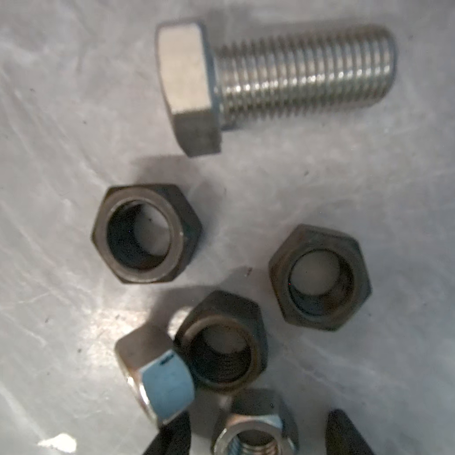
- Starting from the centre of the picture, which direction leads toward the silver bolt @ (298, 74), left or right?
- Right
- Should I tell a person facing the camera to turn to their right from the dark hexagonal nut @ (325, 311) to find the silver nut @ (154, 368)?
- Yes
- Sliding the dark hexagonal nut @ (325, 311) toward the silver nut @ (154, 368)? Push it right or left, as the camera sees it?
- Left
